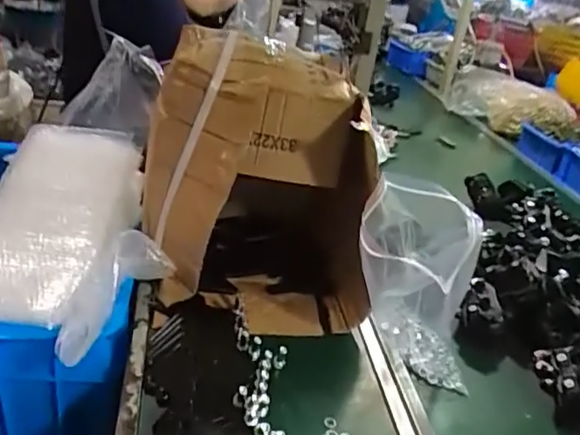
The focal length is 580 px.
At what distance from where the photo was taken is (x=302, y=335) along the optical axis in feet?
2.424

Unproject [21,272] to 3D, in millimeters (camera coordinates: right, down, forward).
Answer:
(-317, 64, 680)

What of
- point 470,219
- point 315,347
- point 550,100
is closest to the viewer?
point 470,219

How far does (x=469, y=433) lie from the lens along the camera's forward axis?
2.084 feet

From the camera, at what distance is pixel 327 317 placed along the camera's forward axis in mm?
752

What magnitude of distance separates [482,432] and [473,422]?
16mm

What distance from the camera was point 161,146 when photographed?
0.760 metres

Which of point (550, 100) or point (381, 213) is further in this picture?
point (550, 100)

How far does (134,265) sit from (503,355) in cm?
50.0

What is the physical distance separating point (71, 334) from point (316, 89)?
428mm

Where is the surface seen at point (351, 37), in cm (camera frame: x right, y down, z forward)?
(9.2, -26.8, 85.7)

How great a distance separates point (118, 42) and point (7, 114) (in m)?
1.030

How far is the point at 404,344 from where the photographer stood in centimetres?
72.6

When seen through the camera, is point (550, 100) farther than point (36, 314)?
Yes

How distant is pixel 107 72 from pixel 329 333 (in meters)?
0.504

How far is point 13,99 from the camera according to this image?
5.530 ft

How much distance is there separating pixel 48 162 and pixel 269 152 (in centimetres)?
35.5

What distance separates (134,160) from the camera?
83.2 cm

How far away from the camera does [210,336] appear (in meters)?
0.681

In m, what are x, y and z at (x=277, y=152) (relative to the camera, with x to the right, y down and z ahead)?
(-0.016, -0.082, 0.731)

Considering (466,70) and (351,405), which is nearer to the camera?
(351,405)

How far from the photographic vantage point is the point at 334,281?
0.900m

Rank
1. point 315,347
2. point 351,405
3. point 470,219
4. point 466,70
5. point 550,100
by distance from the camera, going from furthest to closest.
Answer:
1. point 466,70
2. point 550,100
3. point 315,347
4. point 351,405
5. point 470,219
